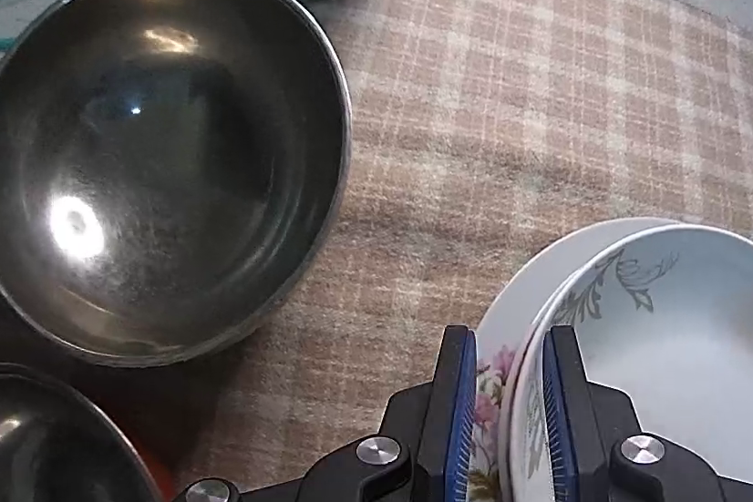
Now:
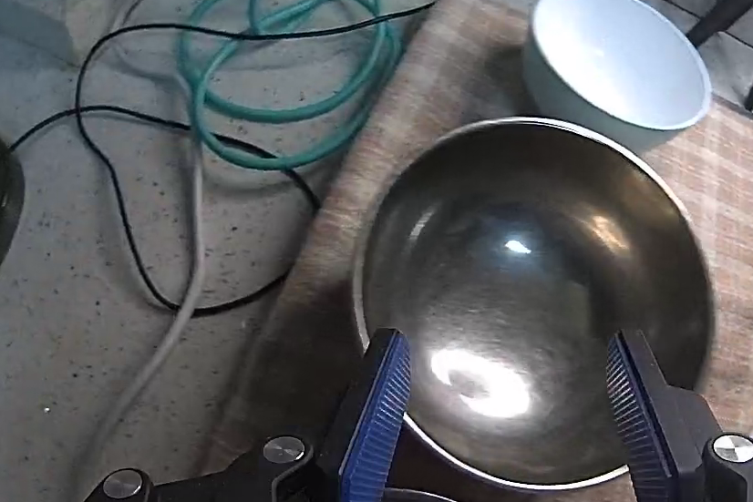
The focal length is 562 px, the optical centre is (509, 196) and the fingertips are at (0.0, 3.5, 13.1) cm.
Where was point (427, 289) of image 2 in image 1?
[44, 167]
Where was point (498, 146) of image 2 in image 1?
[109, 5]
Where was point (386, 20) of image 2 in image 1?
out of view
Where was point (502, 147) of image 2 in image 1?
[114, 5]
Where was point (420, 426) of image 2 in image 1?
[23, 309]
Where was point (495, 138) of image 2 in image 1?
out of view
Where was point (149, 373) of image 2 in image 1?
out of view
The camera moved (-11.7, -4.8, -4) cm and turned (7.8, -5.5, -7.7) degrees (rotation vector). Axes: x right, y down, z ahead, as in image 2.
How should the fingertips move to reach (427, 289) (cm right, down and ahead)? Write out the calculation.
Same point in image 1: (44, 167)
Lens distortion: too large to triangulate
Depth ≈ 21.4 cm
Right of the camera = (x - centre x) * depth / focal length = (427 - 509) * 21.4 / 562 = -3.1 cm
Down from the camera = (y - centre y) * depth / focal length = (289 - 196) * 21.4 / 562 = 3.5 cm
From the fingertips = (right, down, depth) - fingertips = (-3.1, 3.5, 21.4) - (0.0, 3.5, 13.1) = (-3.1, 0.0, 8.3) cm
Between the fingers? no
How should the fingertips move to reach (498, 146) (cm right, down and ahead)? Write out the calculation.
Same point in image 1: (109, 5)
Lens distortion: too large to triangulate
Depth ≈ 22.7 cm
Right of the camera = (x - centre x) * depth / focal length = (498 - 509) * 22.7 / 562 = -0.4 cm
Down from the camera = (y - centre y) * depth / focal length = (146 - 196) * 22.7 / 562 = -2.0 cm
From the fingertips = (right, down, depth) - fingertips = (-0.4, -2.0, 22.7) - (0.0, 3.5, 13.1) = (-0.4, -5.5, 9.6) cm
Between the fingers? no
